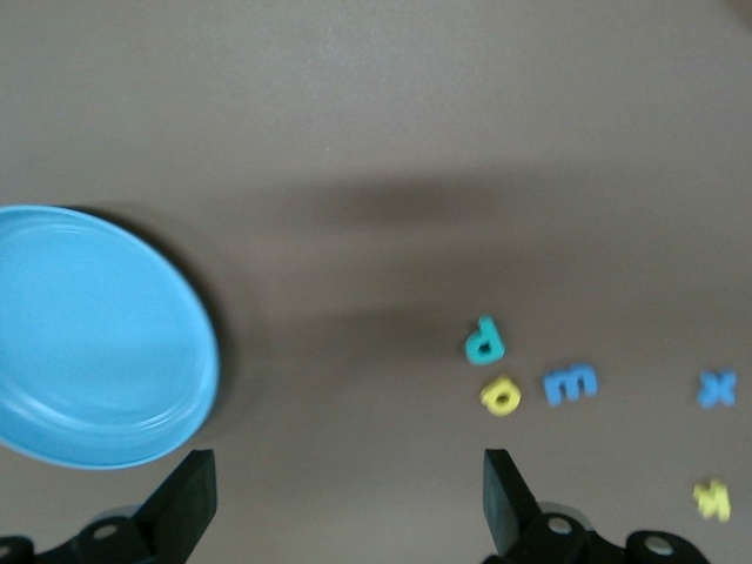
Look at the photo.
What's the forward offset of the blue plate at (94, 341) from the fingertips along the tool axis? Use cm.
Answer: 15.9 centimetres
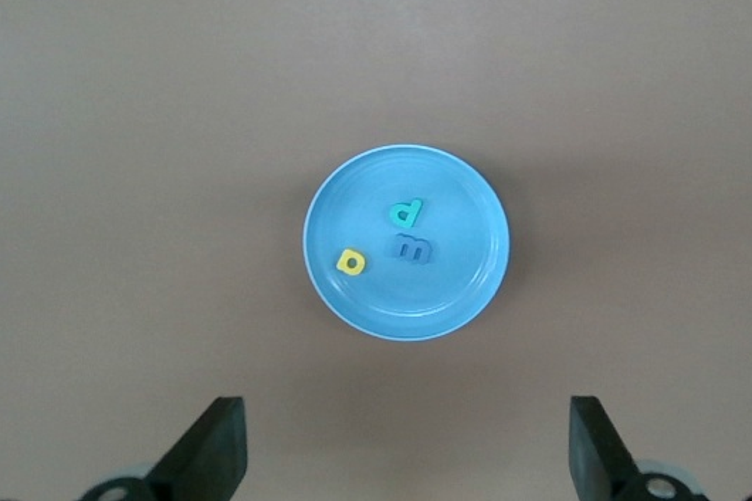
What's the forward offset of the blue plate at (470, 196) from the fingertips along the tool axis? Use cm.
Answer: 37.5 centimetres
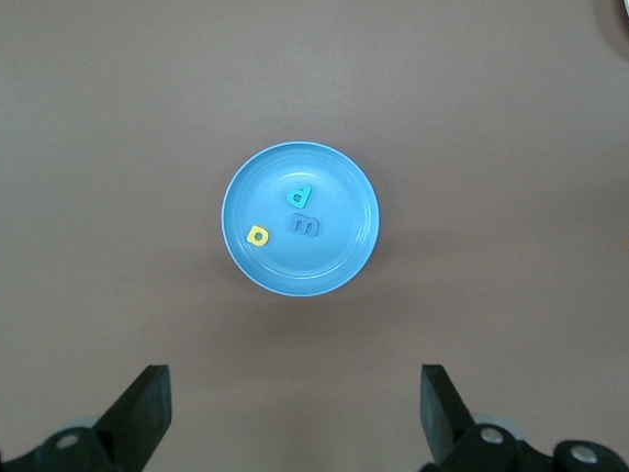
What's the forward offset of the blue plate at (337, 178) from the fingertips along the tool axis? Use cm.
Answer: 38.8 centimetres
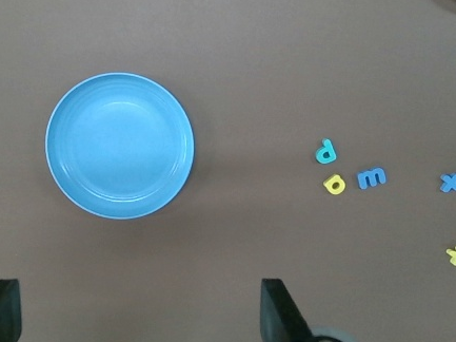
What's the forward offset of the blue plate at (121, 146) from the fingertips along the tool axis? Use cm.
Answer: 39.9 centimetres
